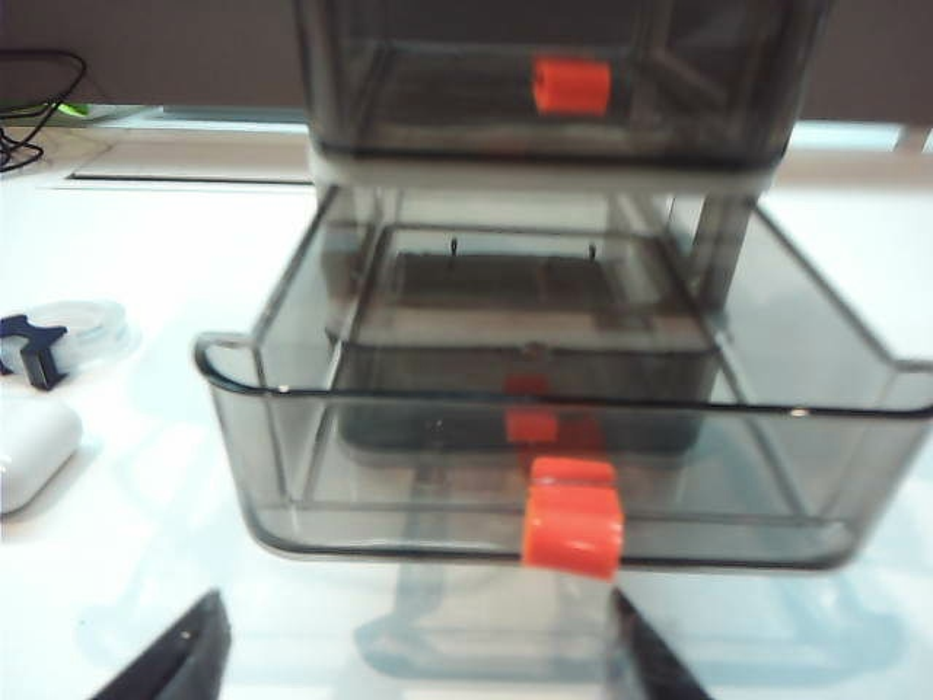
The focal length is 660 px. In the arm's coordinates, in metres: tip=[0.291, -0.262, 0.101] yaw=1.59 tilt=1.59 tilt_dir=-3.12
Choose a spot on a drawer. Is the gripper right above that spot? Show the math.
Drawer: pixel (572, 528)
Spot straight below the gripper: below the picture
Gap right in the picture: about 0.024 m
Gap up in the picture: about 0.016 m
Picture right, in the arm's axes = (cos(yaw), sin(yaw)) = (cos(1.59), sin(1.59)) = (-0.019, 1.000)
Picture up, in the arm's axes = (-sin(yaw), cos(yaw)) = (-1.000, -0.019)
Move = gap right * picture right + gap up * picture up = 0.024 * (-0.019, 1.000) + 0.016 * (-1.000, -0.019) = (-0.016, 0.024) m
Goal = tip + move = (0.291, -0.262) + (-0.016, 0.024) = (0.275, -0.238) m
Length of the move = sqrt((-0.016)^2 + 0.024^2) = 0.029 m
Lined up (within 0.02 m)? 0.029 >= 0.02, so no
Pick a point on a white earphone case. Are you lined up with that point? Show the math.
White earphone case: pixel (26, 454)
Spot straight below the gripper: below the picture
Gap right in the picture: about -0.132 m
Gap up in the picture: about 0.104 m
Picture right, in the arm's axes = (cos(yaw), sin(yaw)) = (cos(1.59), sin(1.59)) = (-0.019, 1.000)
Picture up, in the arm's axes = (-sin(yaw), cos(yaw)) = (-1.000, -0.019)
Move = gap right * picture right + gap up * picture up = -0.132 * (-0.019, 1.000) + 0.104 * (-1.000, -0.019) = (-0.101, -0.134) m
Goal = tip + move = (0.291, -0.262) + (-0.101, -0.134) = (0.190, -0.396) m
Length of the move = sqrt((-0.101)^2 + (-0.134)^2) = 0.168 m
Lined up (within 0.02 m)? 0.168 >= 0.02, so no
